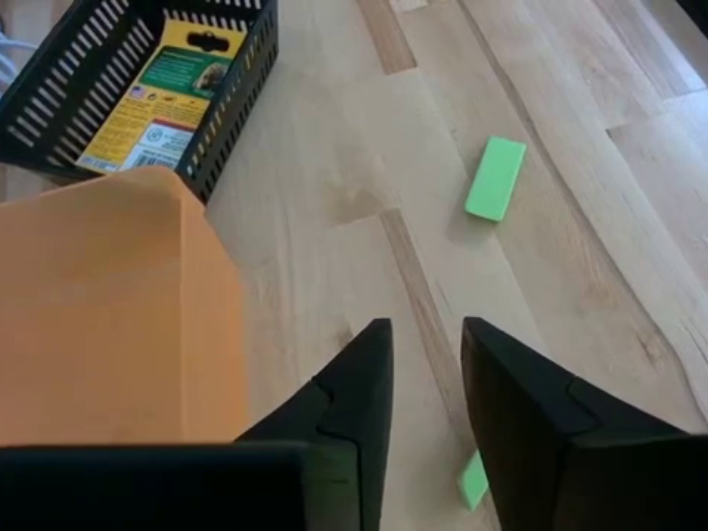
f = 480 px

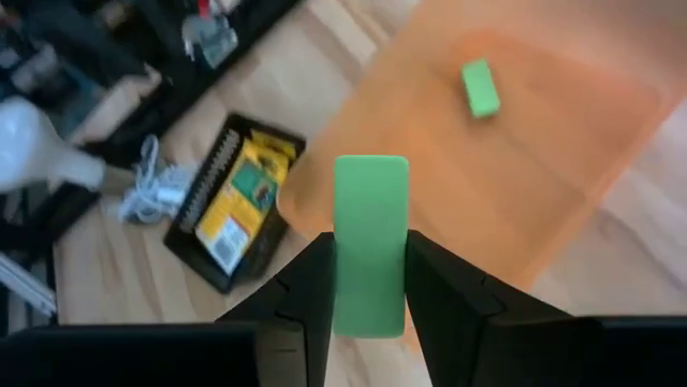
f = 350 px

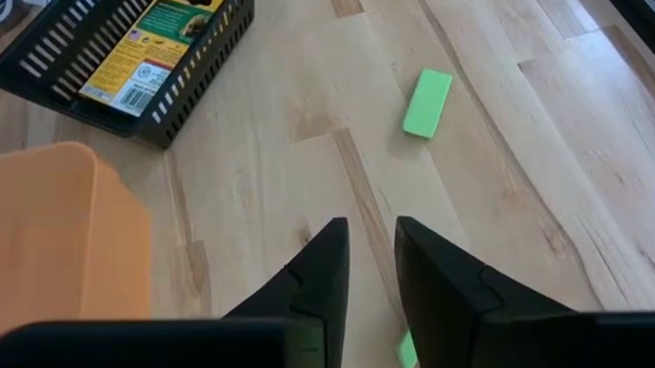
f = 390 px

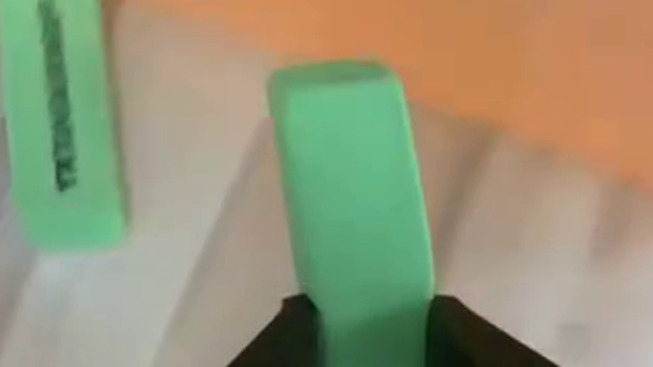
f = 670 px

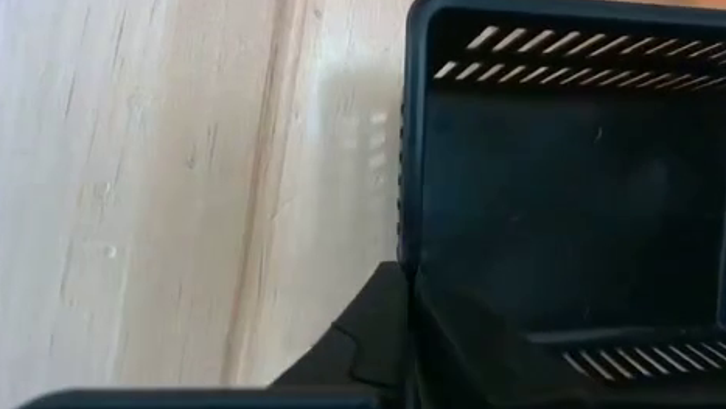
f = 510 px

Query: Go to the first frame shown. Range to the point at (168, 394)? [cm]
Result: 24.0
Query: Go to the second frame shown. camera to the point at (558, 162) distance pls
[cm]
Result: 26.2
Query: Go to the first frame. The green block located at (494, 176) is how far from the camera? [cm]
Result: 26.0
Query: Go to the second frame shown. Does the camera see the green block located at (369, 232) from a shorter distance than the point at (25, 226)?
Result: yes
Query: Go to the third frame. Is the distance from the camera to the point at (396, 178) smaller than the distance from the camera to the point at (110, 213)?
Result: no
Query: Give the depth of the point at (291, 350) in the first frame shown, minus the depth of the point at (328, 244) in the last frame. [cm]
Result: 8.6
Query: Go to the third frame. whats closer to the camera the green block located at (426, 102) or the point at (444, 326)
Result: point at (444, 326)
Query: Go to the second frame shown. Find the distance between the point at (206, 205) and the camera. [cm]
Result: 36.8
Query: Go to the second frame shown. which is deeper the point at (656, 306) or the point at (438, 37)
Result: point at (438, 37)
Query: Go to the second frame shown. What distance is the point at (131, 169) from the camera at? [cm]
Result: 46.4
